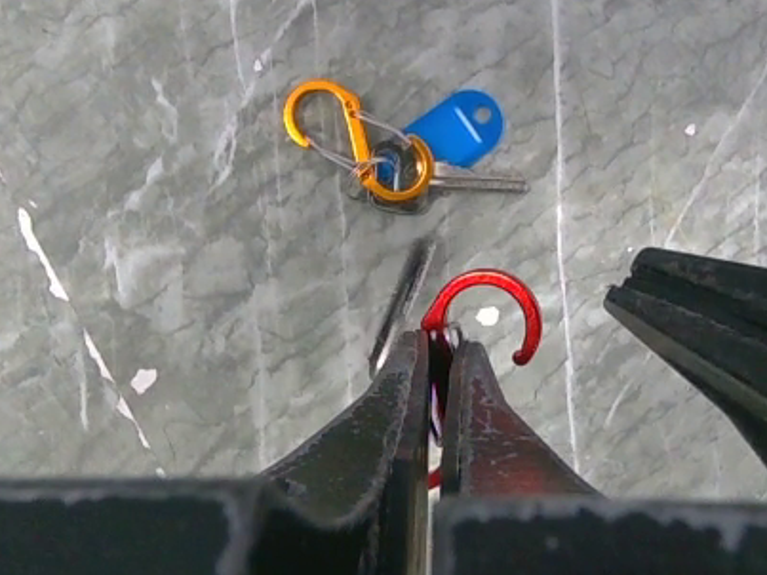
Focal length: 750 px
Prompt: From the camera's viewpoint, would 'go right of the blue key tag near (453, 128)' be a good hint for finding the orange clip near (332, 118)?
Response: no

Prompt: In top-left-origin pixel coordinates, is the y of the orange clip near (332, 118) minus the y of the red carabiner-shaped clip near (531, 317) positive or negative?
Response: negative

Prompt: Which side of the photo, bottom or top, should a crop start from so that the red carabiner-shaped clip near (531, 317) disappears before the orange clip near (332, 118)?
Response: bottom

